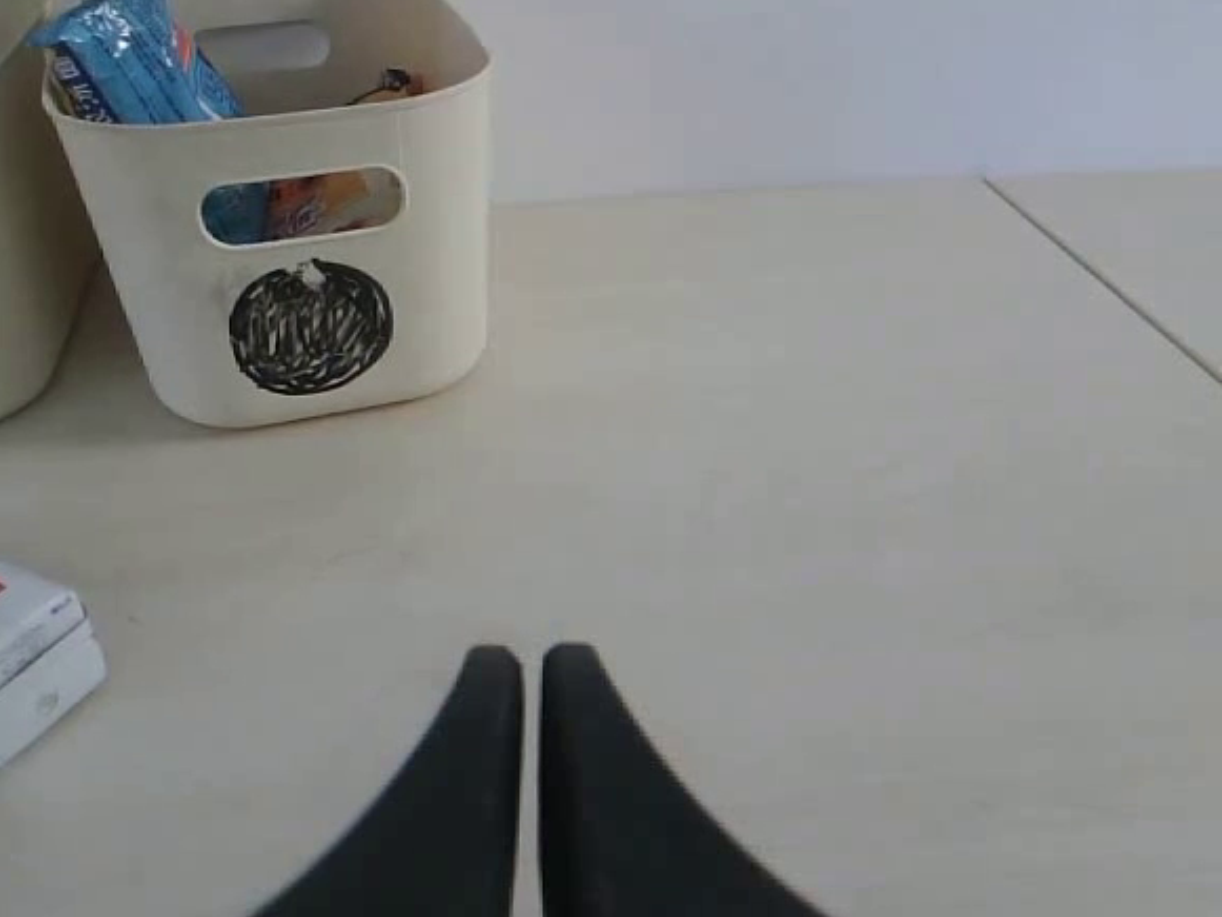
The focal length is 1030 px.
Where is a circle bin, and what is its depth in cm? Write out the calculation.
Position in the image: (209, 303)
Opposite edges: (87, 202), (489, 202)
Apparent size = 489 - 87 = 402 px
Actual size ~ 15.9 cm
Distance from the camera = focal length * actual size / apparent size = 1030 * 15.9 / 402 = 40.7 cm
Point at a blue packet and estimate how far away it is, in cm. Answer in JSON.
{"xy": [125, 64], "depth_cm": 41.8}
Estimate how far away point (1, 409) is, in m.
0.471
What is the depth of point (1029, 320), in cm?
53.4
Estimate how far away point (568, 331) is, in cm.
53.6
